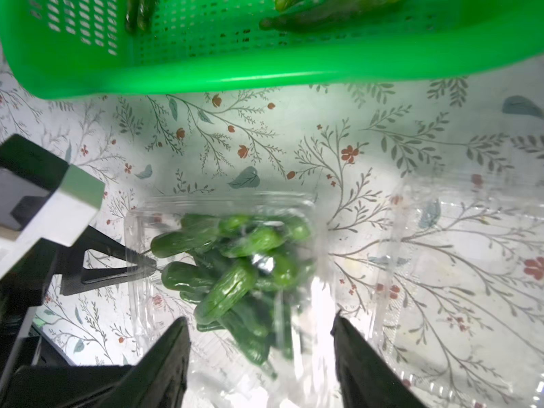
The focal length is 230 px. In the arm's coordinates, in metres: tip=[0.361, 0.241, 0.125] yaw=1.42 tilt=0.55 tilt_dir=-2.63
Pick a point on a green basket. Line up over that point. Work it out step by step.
Green basket: at (70, 50)
Spot straight below the gripper: (311, 256)
Gap right in the image ≈ -0.205 m
Gap up in the image ≈ 0.172 m
Image right, in the arm's axes = (cos(yaw), sin(yaw)) = (cos(1.42), sin(1.42)) = (0.150, 0.989)
Image up, in the arm's axes = (-sin(yaw), cos(yaw)) = (-0.989, 0.150)
Move = gap right × image right + gap up × image up = -0.205 × (0.150, 0.989) + 0.172 × (-0.989, 0.150) = (-0.201, -0.177) m
Target = tip + move = (0.361, 0.241) + (-0.201, -0.177) = (0.160, 0.064) m
Distance to move = √((-0.201)² + (-0.177)²) = 0.268 m
Lined up already (within 0.02 m)? 0.268 ≥ 0.02, so no
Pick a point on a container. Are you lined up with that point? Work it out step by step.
Container: at (227, 381)
Spot straight below the gripper: (311, 256)
Gap right in the image ≈ -0.088 m
Gap up in the image ≈ -0.138 m
Image right, in the arm's axes = (cos(yaw), sin(yaw)) = (cos(1.42), sin(1.42)) = (0.150, 0.989)
Image up, in the arm's axes = (-sin(yaw), cos(yaw)) = (-0.989, 0.150)
Move = gap right × image right + gap up × image up = -0.088 × (0.150, 0.989) + (-0.138) × (-0.989, 0.150) = (0.123, -0.108) m
Target = tip + move = (0.361, 0.241) + (0.123, -0.108) = (0.484, 0.133) m
Distance to move = √(0.123² + (-0.108)²) = 0.164 m
Lined up (within 0.02 m)? 0.164 ≥ 0.02, so no
